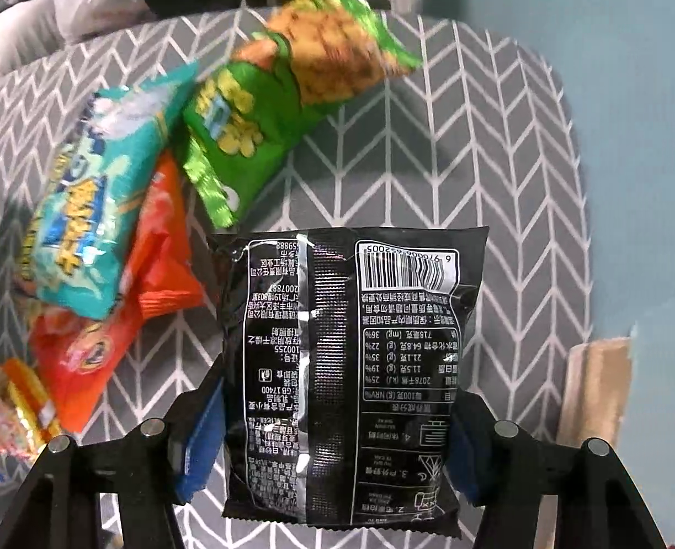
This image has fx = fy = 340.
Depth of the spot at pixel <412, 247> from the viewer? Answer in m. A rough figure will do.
Maybe 0.09m.
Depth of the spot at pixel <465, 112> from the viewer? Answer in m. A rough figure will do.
Maybe 0.17m.
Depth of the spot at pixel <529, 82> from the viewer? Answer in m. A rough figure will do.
Maybe 0.17m.
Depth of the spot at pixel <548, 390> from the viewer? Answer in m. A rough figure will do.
Maybe 0.15m.
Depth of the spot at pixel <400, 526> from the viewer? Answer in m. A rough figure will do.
Maybe 0.08m.
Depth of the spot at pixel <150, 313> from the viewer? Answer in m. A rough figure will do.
Maybe 0.12m.
